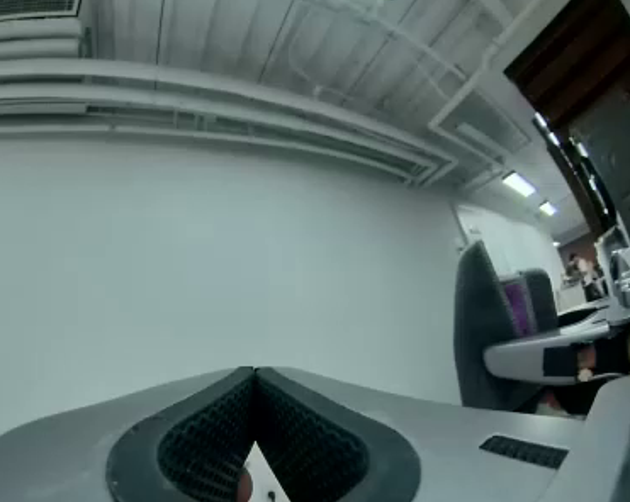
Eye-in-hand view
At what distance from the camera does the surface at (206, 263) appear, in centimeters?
~129.8 cm.
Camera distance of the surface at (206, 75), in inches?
~45.3 in.
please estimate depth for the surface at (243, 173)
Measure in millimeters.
~1681 mm.
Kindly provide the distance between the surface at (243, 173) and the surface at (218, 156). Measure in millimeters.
~222 mm.
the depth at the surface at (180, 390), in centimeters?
~7.7 cm.
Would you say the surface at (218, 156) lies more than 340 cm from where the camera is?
No.
